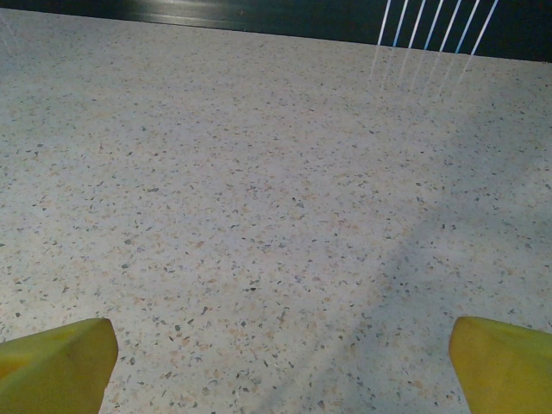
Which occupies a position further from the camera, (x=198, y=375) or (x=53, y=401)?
(x=198, y=375)

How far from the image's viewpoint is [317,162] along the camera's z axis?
0.843ft

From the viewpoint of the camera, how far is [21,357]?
0.069 metres

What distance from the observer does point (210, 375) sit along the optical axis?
15.4 centimetres

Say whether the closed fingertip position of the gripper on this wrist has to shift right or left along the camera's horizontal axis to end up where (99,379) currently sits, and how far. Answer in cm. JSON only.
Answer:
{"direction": "left", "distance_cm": 4.7}

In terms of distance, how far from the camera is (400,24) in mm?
391

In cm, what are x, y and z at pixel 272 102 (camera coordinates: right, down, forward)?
(-0.4, -10.0, 31.2)

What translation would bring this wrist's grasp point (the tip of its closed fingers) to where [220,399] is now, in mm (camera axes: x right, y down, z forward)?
(-27, 49, 55)

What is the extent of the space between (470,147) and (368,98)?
0.102 metres

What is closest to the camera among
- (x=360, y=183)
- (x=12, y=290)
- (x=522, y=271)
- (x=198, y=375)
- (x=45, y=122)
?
(x=198, y=375)

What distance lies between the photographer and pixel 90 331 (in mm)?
83

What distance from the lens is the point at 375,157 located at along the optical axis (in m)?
0.265

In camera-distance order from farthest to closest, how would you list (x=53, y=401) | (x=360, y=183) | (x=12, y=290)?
(x=360, y=183) > (x=12, y=290) > (x=53, y=401)

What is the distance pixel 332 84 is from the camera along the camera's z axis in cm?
33.9

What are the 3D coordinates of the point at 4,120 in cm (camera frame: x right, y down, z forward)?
(-22.7, -7.5, 27.9)

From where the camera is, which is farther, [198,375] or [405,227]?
[405,227]

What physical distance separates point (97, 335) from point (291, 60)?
1.156 ft

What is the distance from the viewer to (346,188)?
240 millimetres

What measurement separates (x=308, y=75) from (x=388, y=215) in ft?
0.639

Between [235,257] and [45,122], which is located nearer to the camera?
[235,257]

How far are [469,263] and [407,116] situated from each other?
157mm

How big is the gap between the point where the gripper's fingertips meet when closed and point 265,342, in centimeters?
7.9

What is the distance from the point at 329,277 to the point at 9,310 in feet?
0.553

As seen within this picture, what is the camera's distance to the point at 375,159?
263 mm

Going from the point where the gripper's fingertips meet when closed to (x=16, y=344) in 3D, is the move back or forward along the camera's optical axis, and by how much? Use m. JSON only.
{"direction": "back", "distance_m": 0.018}

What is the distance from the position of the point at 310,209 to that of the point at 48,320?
0.159 m

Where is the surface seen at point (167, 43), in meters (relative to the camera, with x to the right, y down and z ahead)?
(-0.127, -0.194, 0.389)
